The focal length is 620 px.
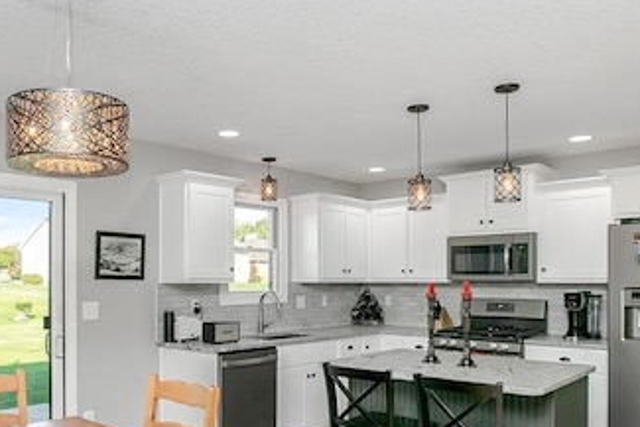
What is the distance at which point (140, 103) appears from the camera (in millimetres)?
3784

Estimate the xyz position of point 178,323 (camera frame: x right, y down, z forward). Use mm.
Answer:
(-1120, 867, 4677)

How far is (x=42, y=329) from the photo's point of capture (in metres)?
3.94

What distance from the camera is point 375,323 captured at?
6.60 m

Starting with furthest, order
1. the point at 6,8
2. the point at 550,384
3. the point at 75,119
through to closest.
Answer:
the point at 550,384, the point at 6,8, the point at 75,119

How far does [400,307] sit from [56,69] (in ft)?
14.6

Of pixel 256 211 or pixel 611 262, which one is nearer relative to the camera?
pixel 611 262

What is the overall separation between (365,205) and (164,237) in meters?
2.48

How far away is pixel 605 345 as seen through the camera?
4.79 meters

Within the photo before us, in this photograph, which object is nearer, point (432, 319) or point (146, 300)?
point (432, 319)

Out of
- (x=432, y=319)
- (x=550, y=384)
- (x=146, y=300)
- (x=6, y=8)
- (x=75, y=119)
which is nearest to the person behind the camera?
(x=75, y=119)

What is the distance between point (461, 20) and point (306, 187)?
12.0 feet

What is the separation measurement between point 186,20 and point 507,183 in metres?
2.07

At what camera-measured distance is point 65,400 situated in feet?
12.9

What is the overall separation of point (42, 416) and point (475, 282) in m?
3.97

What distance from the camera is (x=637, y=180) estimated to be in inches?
193

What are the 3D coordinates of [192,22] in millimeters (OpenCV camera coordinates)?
(-554, -798, 2679)

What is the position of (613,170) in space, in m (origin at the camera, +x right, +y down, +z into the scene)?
(2.15, -0.29, 4.97)

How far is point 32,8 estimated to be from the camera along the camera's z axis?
8.12ft

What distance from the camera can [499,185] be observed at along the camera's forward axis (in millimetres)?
3777

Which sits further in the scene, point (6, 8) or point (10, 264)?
point (10, 264)

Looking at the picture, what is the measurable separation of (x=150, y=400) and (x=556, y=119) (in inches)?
128

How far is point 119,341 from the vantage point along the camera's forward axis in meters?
4.33
